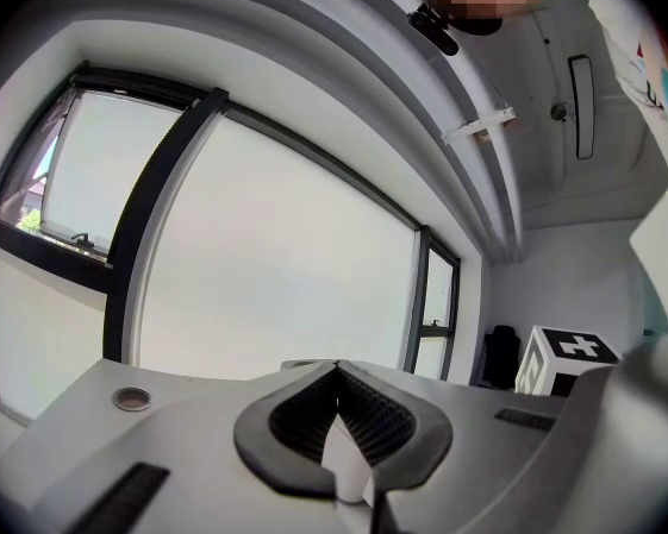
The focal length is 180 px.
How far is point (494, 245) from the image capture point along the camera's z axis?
1778 millimetres

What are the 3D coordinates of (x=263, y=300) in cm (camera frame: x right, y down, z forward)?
(-29.6, 13.9, 72.0)

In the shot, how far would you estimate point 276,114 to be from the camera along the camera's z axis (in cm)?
69.9

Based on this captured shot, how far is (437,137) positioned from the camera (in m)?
0.858

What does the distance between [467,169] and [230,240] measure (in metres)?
1.446

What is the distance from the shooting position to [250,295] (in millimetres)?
691

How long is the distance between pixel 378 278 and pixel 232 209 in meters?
0.908

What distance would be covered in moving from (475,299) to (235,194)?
2.276 metres

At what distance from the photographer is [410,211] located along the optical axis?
4.237 feet

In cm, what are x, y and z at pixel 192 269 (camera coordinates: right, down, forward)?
(-52.7, 0.4, 56.9)

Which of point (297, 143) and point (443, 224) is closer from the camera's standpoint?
point (297, 143)

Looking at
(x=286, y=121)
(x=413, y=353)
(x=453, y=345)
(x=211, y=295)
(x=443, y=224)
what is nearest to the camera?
(x=211, y=295)

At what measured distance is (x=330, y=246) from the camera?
0.950 metres

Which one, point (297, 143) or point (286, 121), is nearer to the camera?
point (286, 121)

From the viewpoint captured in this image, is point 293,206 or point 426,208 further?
point 426,208

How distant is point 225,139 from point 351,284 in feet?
3.209

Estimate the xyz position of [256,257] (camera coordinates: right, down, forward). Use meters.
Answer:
(-0.325, -0.042, 0.721)

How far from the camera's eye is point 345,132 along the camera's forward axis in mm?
757

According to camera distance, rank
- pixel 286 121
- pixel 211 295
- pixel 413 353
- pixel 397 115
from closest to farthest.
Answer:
pixel 211 295 → pixel 286 121 → pixel 397 115 → pixel 413 353

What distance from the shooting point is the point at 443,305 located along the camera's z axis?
1.684 meters

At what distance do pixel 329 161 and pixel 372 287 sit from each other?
0.785 m

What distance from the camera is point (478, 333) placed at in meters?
1.550

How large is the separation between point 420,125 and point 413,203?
52.2 cm
